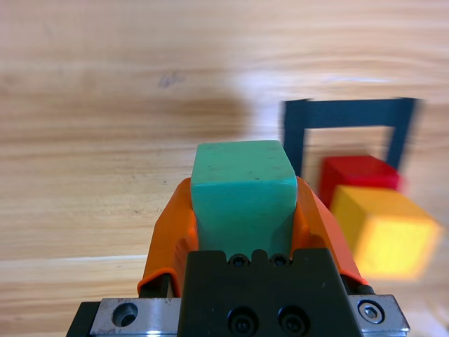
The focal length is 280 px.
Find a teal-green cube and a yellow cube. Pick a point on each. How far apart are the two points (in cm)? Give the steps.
Teal-green cube: at (243, 182), depth ~ 10.1 cm
Yellow cube: at (391, 236), depth ~ 14.6 cm
Difference across the image ~ 8.8 cm
Depth difference = 14.6 - 10.1 = 4.5 cm
Distance = sqrt(difference across the image**2 + depth difference**2) = sqrt(8.8**2 + 4.5**2) = 9.9 cm
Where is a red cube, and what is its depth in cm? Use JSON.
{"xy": [363, 171], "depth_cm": 18.5}
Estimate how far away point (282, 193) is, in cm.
10.3
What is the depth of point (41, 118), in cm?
18.9
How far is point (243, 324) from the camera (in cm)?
6.5
